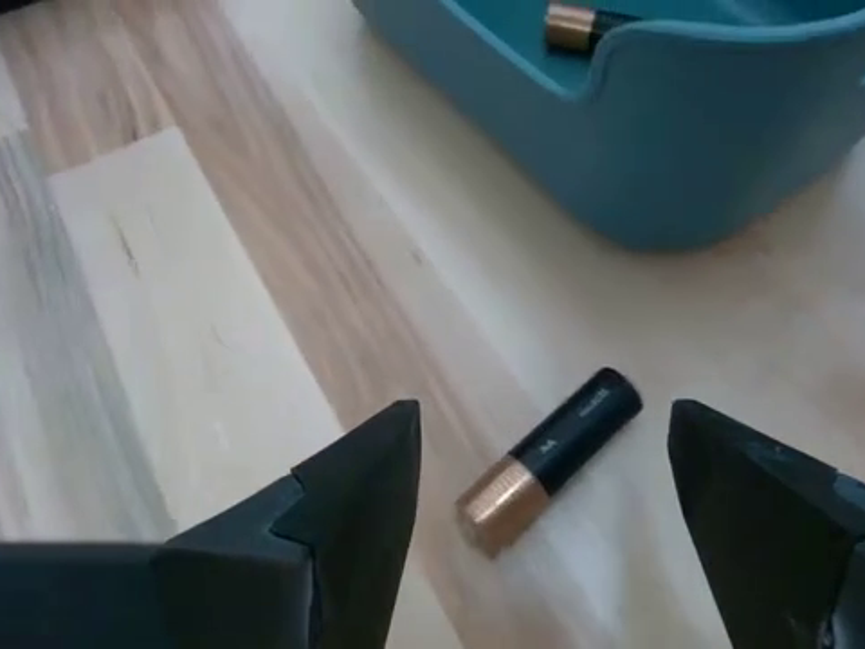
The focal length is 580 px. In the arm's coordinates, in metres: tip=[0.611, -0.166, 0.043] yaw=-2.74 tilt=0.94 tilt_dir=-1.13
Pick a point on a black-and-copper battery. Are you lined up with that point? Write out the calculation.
Black-and-copper battery: pixel (548, 460)
Where the gripper would land, going straight down: (542, 469)
Gap right in the image ≈ 0.001 m
Gap up in the image ≈ 0.003 m
Image right, in the arm's axes = (cos(yaw), sin(yaw)) = (cos(-2.74), sin(-2.74)) = (-0.920, -0.391)
Image up, in the arm's axes = (-sin(yaw), cos(yaw)) = (0.391, -0.920)
Move = gap right × image right + gap up × image up = 0.001 × (-0.920, -0.391) + 0.003 × (0.391, -0.920) = (0.000, -0.003) m
Target = tip + move = (0.611, -0.166) + (0.000, -0.003) = (0.611, -0.169) m
Length of the move = √(0.000² + (-0.003)²) = 0.003 m
Lined up (within 0.02 m)? 0.003 < 0.02, so yes
